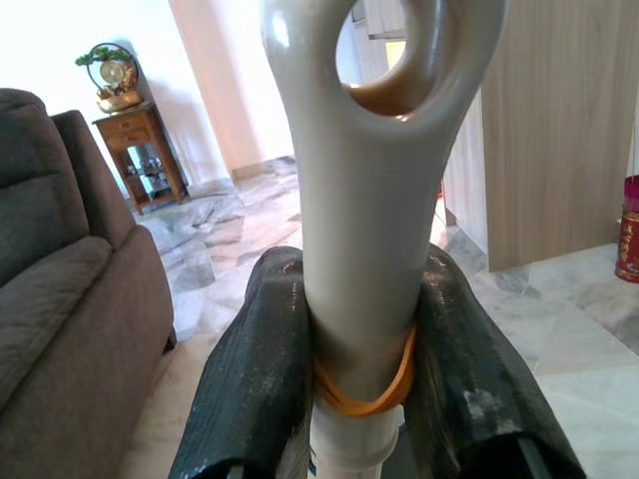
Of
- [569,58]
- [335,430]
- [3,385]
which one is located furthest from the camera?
[569,58]

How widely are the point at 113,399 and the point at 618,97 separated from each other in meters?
1.52

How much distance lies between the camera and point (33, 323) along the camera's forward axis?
2.731 feet

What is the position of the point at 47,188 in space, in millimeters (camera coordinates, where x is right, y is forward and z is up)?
(-662, 964, 120)

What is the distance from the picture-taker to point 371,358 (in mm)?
68

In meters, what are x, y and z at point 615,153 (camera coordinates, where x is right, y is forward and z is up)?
(0.874, 1.216, 0.256)

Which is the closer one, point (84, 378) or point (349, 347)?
point (349, 347)

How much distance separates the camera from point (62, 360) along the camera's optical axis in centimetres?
84.1

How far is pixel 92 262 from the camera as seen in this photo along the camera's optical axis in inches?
37.71

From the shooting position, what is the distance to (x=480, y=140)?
3.914 ft

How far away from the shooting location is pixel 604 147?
1204 millimetres

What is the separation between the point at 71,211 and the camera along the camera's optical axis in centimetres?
99.6

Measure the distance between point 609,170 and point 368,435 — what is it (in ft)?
4.80

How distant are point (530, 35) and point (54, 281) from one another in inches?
50.79

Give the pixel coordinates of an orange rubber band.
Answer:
[361,406]

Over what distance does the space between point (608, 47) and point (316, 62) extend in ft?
4.36

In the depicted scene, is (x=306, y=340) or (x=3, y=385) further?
(x=3, y=385)

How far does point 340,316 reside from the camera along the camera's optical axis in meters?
0.07
